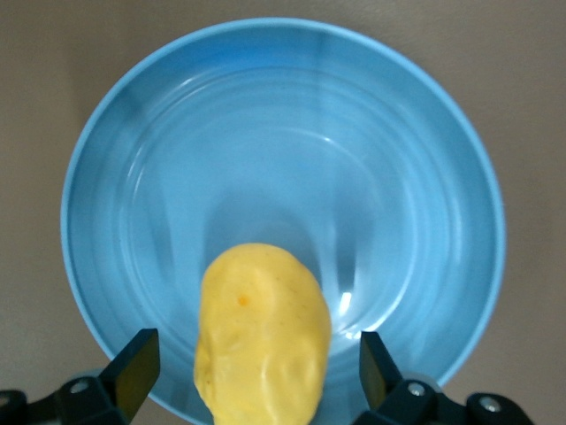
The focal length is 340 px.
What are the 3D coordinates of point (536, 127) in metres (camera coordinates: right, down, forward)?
(0.117, -0.040, 0.158)

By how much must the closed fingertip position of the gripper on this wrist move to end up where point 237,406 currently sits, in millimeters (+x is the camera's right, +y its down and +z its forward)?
(-8, 17, -29)

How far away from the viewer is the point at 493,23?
15.0cm

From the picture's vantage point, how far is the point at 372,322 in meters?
0.178

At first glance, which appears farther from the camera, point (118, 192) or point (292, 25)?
point (118, 192)

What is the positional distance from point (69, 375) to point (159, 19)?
0.691 feet

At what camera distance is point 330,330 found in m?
0.151

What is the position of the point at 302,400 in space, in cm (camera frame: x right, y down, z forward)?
(0.7, 7.6, 13.8)

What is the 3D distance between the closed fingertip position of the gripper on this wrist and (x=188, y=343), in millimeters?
48

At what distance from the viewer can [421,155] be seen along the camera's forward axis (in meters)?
0.156

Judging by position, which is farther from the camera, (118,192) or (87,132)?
(118,192)

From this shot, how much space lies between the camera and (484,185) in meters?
0.147

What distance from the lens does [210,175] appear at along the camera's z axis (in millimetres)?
170

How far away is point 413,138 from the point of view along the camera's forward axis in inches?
6.06

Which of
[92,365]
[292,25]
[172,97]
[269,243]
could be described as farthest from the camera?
[92,365]

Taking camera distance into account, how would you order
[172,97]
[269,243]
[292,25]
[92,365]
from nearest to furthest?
[292,25]
[172,97]
[269,243]
[92,365]

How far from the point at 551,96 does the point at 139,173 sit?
19.7 centimetres

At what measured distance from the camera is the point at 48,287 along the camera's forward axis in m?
0.196

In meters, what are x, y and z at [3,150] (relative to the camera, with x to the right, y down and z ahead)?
(-0.150, -0.033, 0.181)

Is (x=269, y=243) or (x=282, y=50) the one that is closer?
(x=282, y=50)

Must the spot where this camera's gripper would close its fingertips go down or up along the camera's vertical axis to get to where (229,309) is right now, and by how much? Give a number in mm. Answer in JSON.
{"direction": "up", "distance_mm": 21}

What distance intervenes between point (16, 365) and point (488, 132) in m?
0.298

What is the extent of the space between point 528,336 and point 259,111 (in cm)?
18.3

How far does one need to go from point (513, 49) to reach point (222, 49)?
129 mm

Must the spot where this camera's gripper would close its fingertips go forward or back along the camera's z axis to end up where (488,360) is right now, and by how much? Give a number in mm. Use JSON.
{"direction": "forward", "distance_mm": 22}

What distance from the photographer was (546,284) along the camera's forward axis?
17.4 cm

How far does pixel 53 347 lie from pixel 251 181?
161mm
